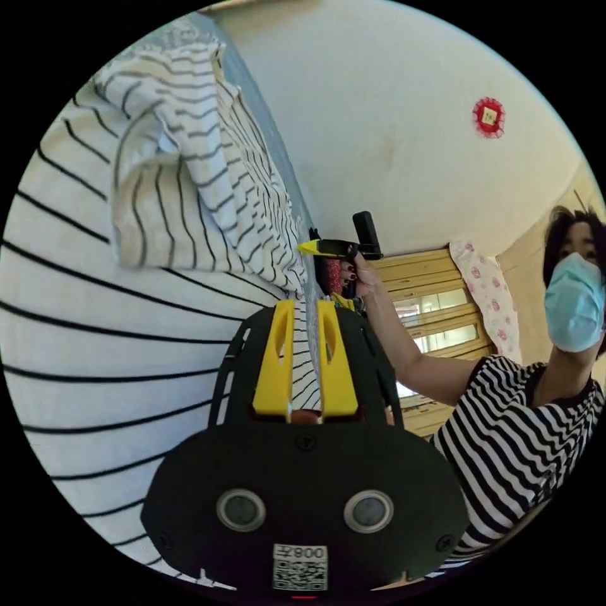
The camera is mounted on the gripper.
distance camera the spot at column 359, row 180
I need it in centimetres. The spot at column 359, row 180 sits about 86.1cm away.
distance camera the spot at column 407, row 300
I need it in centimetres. The spot at column 407, row 300 sits about 177.8cm away.
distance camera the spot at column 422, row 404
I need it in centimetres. The spot at column 422, row 404 sits about 152.0cm away.
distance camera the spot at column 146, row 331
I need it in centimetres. The spot at column 146, row 331 sits about 7.8cm away.
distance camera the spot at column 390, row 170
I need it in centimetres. The spot at column 390, row 170 sits about 77.1cm away.
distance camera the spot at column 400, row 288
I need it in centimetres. The spot at column 400, row 288 sits about 178.6cm away.
